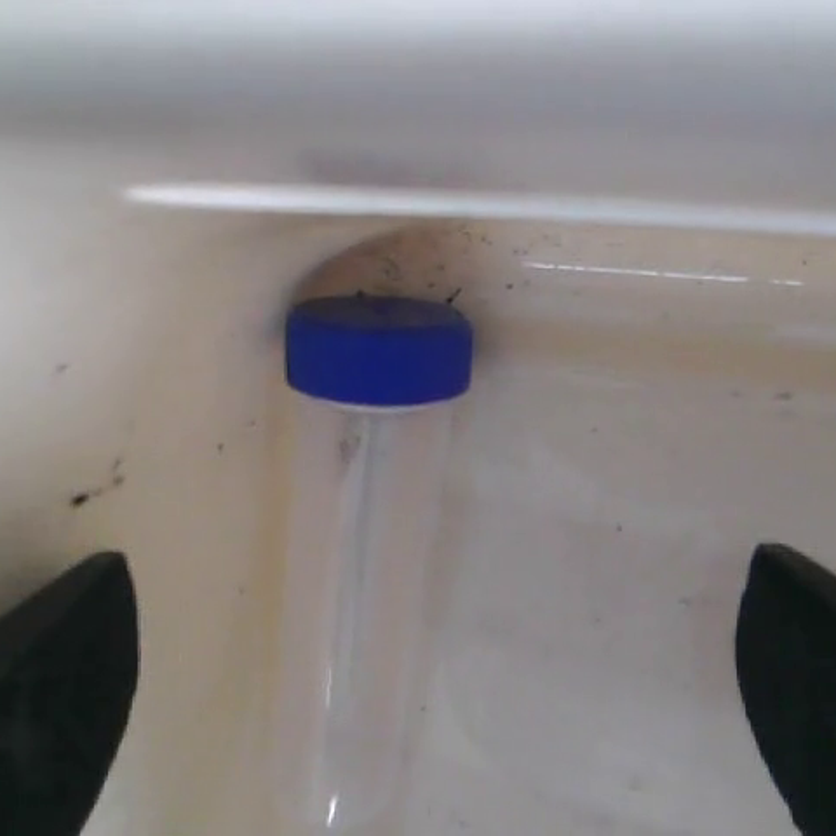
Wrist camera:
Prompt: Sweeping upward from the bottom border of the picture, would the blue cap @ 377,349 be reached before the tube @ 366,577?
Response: No.

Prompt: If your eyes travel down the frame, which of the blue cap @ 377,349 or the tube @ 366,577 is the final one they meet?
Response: The tube.

